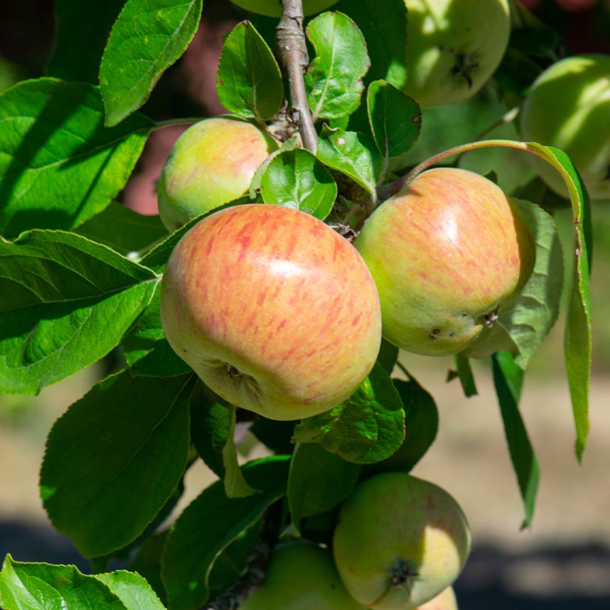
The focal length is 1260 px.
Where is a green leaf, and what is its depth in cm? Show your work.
Position in the image: (577, 296)
Edges: (562, 152), (582, 457)
Size in pixels = sqrt((582 - 562)**2 + (457 - 152)**2) = 306 px
Physical size ~ 10.2 cm
Distance from the camera = focal length * physical size / size in pixels = 1260 * 10.2 / 306 = 42.0 cm
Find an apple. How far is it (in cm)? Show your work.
Position in the image: (271, 310)
Edges: (181, 240), (362, 379)
Size in pixels = sqrt((362 - 181)**2 + (379 - 240)**2) = 228 px
Physical size ~ 7.3 cm
Distance from the camera = focal length * physical size / size in pixels = 1260 * 7.3 / 228 = 40.3 cm
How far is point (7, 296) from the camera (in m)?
0.476
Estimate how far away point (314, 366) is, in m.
0.401
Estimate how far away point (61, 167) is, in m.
0.533
